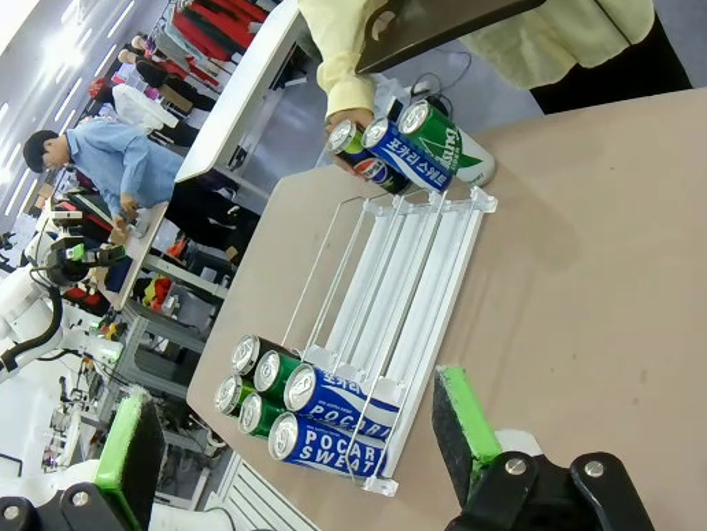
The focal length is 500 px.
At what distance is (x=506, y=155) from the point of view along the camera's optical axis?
2.053 feet

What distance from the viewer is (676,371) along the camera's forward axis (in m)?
0.353

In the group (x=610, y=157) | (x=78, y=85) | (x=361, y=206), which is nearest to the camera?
(x=610, y=157)

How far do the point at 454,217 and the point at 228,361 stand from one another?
23.35 inches

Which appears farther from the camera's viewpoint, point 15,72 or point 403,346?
point 15,72

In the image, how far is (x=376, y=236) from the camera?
768 millimetres

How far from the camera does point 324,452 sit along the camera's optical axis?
50.2cm

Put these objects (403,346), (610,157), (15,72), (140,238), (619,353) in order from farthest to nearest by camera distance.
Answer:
(15,72) → (140,238) → (403,346) → (610,157) → (619,353)

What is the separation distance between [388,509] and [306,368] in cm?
19.4

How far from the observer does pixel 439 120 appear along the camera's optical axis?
597 millimetres

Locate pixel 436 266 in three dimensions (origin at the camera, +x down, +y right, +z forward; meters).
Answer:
(0.002, 0.106, 0.635)

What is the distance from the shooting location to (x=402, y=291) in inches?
26.33

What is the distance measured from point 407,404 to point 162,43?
167.30 inches

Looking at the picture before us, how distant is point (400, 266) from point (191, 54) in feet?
13.253

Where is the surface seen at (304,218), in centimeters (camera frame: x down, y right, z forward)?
(-9.5, -9.9, 101.0)

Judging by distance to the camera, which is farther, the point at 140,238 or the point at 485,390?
the point at 140,238

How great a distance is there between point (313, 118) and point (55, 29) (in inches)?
96.80

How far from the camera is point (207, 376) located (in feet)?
3.495

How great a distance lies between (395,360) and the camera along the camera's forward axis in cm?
62.1

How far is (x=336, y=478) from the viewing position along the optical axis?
617 millimetres

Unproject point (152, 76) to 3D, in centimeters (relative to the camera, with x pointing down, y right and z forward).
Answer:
(-161.7, -170.5, 382.7)

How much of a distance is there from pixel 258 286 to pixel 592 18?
81.0 centimetres

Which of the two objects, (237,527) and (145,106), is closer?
(237,527)
